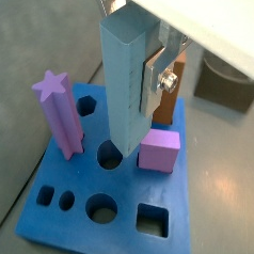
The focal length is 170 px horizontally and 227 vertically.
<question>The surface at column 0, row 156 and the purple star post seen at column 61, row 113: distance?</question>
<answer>approx 0.146 m</answer>
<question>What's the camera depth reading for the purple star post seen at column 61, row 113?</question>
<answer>The depth is 0.219 m.</answer>
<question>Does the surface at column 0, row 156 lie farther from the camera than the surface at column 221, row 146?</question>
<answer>no</answer>
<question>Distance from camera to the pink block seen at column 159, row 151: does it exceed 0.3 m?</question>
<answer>no</answer>
